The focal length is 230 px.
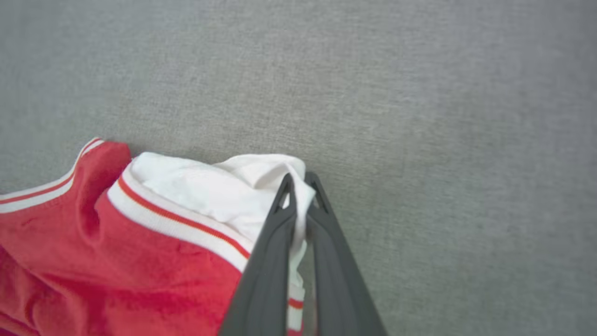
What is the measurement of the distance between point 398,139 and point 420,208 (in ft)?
0.14

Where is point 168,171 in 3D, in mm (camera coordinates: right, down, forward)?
(-77, 4, 136)

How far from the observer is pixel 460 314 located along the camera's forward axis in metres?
0.12

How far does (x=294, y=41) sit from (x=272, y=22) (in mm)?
26

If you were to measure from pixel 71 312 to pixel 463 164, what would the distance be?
0.27 meters

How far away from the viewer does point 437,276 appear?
0.12m

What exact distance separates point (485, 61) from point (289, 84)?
0.420 feet

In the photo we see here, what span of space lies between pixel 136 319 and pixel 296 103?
169 millimetres

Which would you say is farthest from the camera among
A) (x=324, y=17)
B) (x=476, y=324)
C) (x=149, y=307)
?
(x=324, y=17)

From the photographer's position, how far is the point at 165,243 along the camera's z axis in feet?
0.43

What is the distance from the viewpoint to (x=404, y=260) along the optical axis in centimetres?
12.5

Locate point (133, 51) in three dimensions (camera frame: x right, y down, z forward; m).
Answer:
(-0.138, -0.096, 0.187)

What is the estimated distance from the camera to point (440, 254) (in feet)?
0.41

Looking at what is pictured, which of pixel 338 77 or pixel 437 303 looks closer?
pixel 437 303

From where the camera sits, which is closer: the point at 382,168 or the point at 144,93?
the point at 382,168

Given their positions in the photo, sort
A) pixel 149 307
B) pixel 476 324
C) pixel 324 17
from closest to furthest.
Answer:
pixel 476 324 < pixel 149 307 < pixel 324 17

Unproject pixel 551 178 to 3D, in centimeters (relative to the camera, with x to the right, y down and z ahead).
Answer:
(14.6, 0.8, 12.3)

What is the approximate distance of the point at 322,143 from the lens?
0.14m

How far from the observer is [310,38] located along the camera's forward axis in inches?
6.39

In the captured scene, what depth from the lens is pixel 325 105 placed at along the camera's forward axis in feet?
0.49

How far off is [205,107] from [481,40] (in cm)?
19.3

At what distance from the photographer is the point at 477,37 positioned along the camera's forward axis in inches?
5.75

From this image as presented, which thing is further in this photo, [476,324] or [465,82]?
[465,82]
